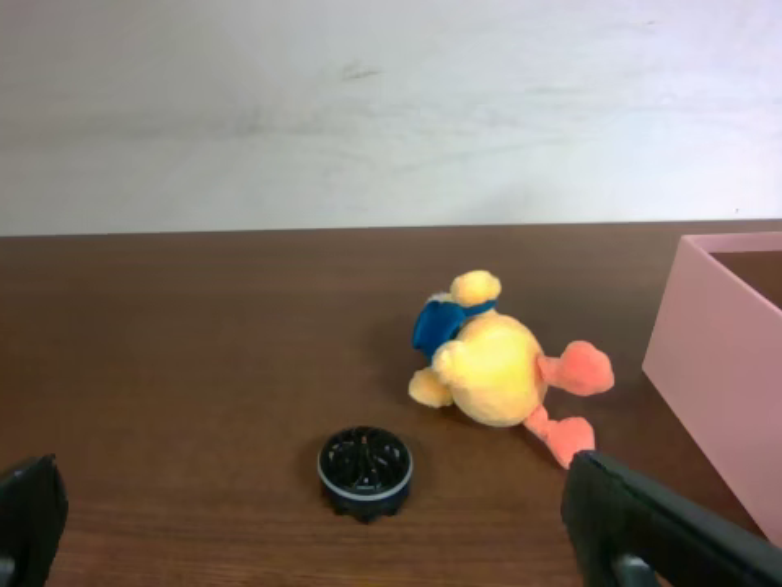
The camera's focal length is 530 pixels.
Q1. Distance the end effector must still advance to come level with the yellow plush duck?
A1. 18.3 centimeters.

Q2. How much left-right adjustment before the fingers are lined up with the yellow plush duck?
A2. Right 10.0 centimeters.

